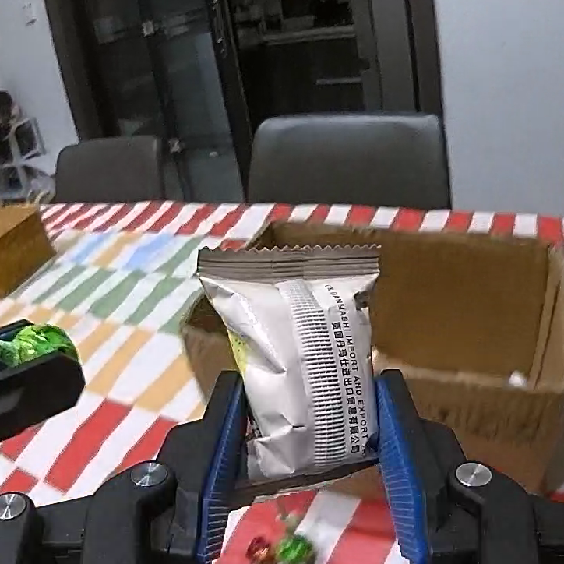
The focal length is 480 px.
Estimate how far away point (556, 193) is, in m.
1.319
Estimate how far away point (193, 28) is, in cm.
160.1
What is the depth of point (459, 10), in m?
1.153
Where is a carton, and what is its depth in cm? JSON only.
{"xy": [473, 317], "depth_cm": 36.2}
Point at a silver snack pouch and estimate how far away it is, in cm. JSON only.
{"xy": [295, 317], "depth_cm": 10.9}
